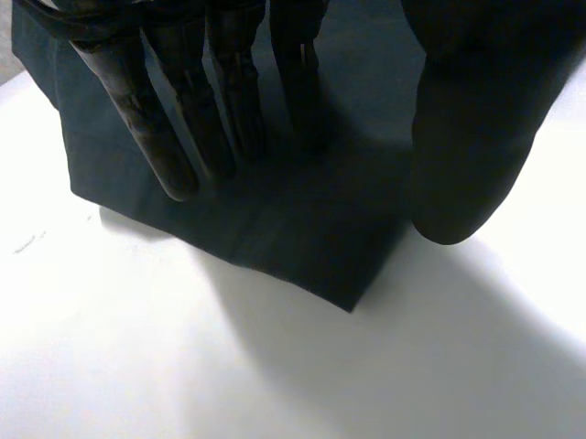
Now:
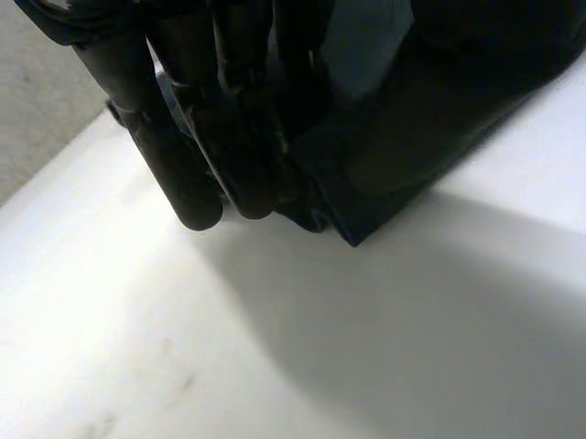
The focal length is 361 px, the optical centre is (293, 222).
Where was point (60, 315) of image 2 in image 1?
[29, 175]
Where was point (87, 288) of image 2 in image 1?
[50, 161]
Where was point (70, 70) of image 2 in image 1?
out of view
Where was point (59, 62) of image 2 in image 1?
out of view
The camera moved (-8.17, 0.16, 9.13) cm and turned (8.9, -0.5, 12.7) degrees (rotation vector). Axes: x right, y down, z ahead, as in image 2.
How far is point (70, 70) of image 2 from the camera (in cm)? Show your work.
Same point in image 1: out of view, so can't triangulate
Estimated depth ≈ 55.6 cm
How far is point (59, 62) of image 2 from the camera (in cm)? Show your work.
Same point in image 1: out of view, so can't triangulate
Estimated depth ≈ 54.4 cm
